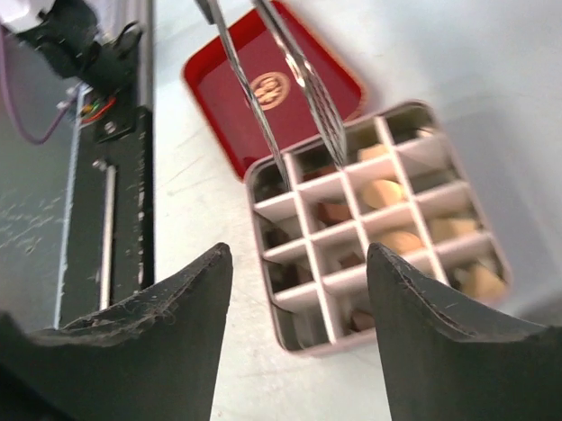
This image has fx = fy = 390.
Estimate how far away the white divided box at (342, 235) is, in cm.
32.5
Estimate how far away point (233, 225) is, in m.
0.428
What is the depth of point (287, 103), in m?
0.458
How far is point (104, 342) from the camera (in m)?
0.059
